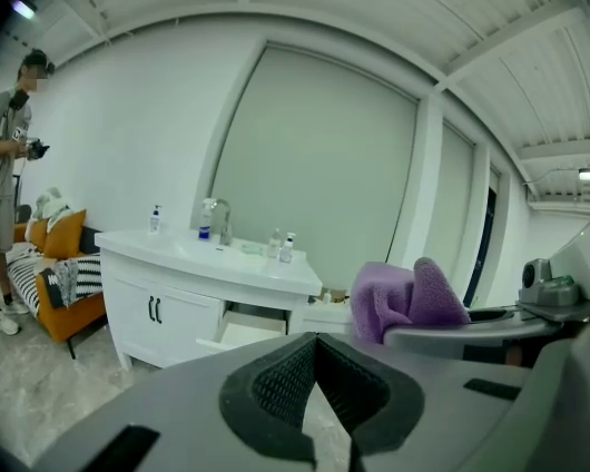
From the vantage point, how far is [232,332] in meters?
0.606

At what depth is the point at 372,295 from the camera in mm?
104

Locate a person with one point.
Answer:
(0, 180)

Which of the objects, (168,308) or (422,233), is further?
(422,233)

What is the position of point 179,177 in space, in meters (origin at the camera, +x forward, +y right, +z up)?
(0.976, -0.745, 0.384)

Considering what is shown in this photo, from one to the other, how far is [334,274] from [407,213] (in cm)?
82.5

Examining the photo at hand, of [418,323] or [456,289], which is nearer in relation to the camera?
[418,323]

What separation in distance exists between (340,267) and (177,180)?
133.8 centimetres

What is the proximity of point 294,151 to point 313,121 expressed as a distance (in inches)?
11.83

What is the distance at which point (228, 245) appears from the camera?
974 mm

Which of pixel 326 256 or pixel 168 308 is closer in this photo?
pixel 168 308

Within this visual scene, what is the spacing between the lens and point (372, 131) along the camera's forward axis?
123.7cm

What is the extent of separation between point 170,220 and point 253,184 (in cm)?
60.9

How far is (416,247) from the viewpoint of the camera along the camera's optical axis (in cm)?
118.7

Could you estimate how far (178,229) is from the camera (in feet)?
3.212

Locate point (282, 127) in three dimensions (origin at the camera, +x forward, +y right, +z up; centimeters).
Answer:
(117.3, -11.0, 82.0)

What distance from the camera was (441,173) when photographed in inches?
52.08

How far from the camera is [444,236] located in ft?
4.574
